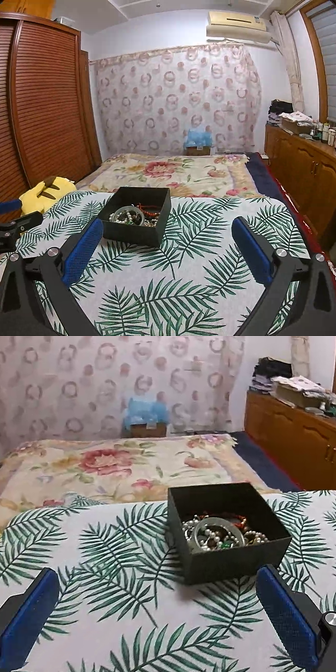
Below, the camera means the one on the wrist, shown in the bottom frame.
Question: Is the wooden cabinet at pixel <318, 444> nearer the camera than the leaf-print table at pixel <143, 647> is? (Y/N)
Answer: N

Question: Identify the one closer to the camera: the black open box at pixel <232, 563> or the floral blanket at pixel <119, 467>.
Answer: It's the black open box.

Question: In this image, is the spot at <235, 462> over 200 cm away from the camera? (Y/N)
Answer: N

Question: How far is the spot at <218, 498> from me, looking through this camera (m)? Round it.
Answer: It's 0.36 m away.

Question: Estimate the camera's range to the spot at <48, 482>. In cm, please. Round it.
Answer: Somewhere near 98 cm.

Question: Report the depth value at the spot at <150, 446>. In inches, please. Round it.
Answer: Approximately 53 in.

